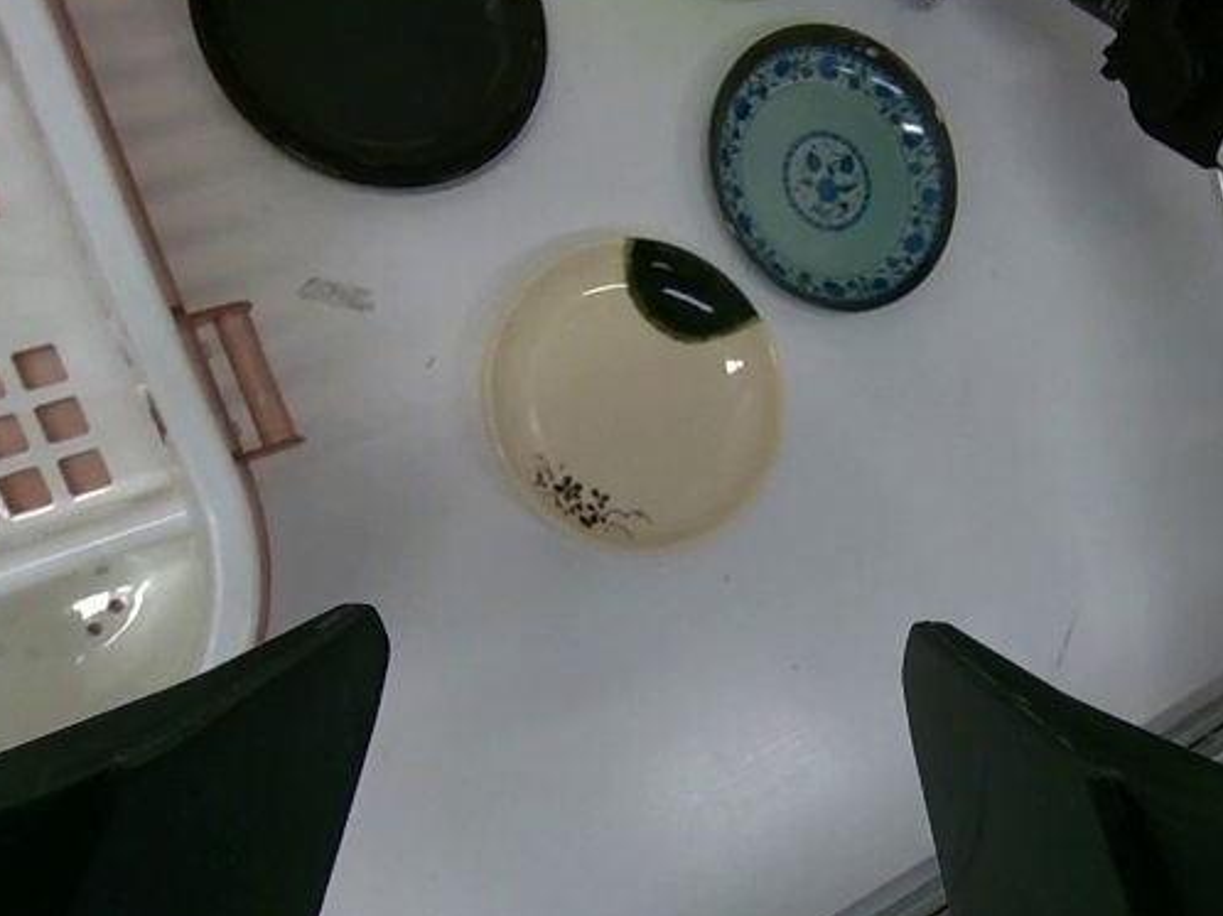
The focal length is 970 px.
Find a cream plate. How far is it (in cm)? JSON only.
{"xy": [632, 362], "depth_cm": 47.4}
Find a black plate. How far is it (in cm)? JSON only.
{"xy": [379, 50], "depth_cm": 42.7}
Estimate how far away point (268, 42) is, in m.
0.408
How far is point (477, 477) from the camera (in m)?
0.450
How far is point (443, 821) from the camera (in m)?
0.444
